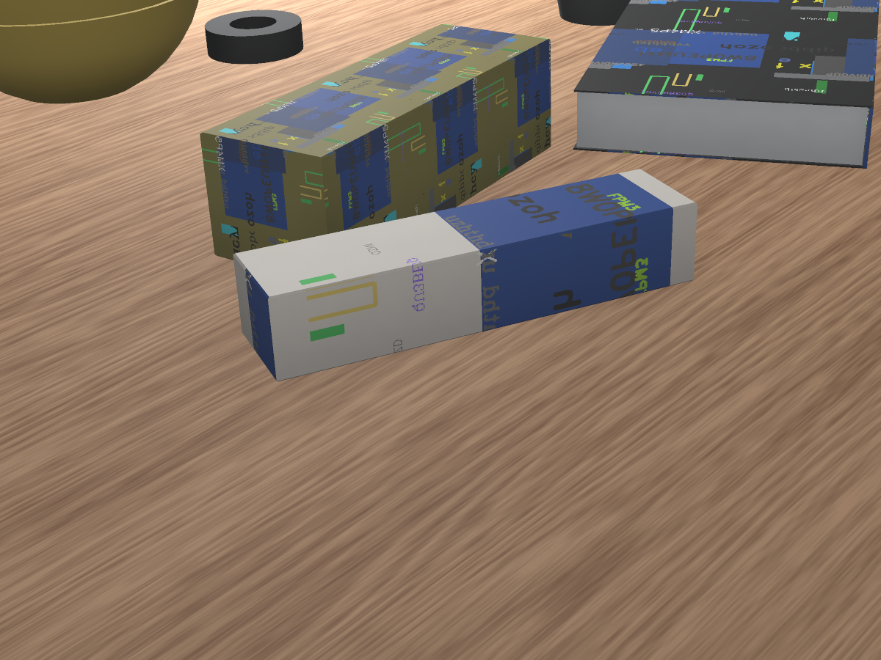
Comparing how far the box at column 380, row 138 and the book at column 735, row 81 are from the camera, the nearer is the box.
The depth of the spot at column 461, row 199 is 27.8 inches.
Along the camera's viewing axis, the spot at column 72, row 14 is 37.7 inches out.
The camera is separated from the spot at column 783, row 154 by 29.2 inches.
